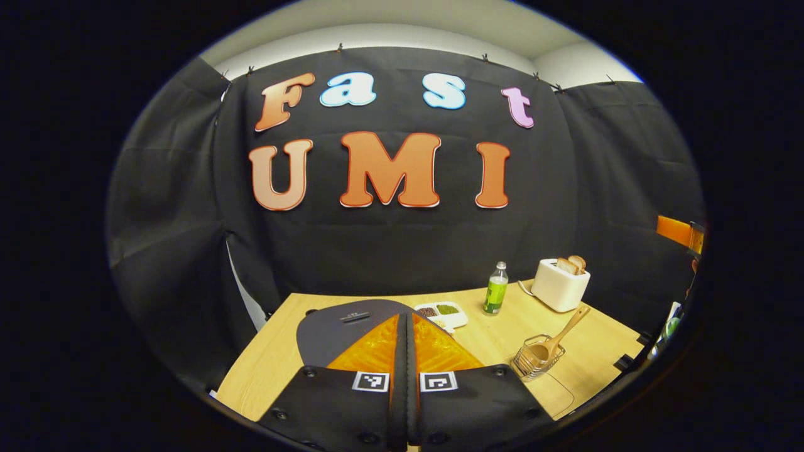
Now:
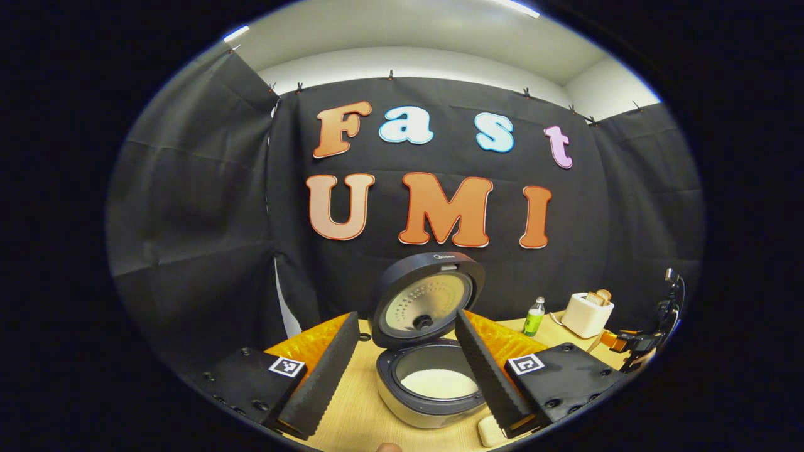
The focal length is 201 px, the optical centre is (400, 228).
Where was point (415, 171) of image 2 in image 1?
[355, 131]
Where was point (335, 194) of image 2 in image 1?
[275, 164]
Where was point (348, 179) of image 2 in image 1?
[287, 147]
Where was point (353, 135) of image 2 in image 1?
[294, 105]
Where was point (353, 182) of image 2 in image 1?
[291, 149]
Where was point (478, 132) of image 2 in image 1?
[426, 90]
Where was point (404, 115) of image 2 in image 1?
[348, 81]
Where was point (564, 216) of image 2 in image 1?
[526, 176]
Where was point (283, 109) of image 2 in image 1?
[232, 92]
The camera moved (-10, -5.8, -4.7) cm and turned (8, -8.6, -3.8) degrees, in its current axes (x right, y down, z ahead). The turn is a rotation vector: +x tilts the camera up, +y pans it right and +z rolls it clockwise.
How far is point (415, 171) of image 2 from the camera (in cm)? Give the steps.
In image 1: (355, 131)
Lens distortion: too large to triangulate
Depth ~ 76.7 cm
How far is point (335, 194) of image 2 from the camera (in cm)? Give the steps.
In image 1: (275, 164)
Lens distortion: too large to triangulate
Depth ~ 80.5 cm
